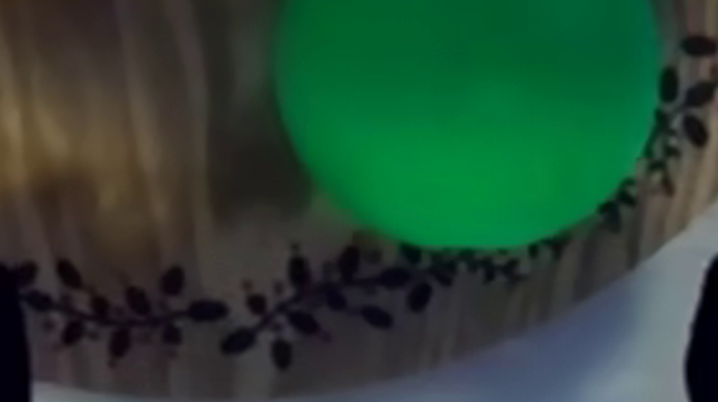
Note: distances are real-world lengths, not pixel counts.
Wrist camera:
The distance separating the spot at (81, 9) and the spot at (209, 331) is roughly 81 millimeters.
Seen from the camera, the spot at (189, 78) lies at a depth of 218 millimeters.
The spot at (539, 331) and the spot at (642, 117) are 87 millimeters apart.
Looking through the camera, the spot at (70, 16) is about 211 millimeters away.
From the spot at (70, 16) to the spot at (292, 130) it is 67 millimeters.
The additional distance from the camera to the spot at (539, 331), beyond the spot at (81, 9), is 37 millimeters.
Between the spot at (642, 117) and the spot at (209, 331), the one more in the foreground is the spot at (642, 117).
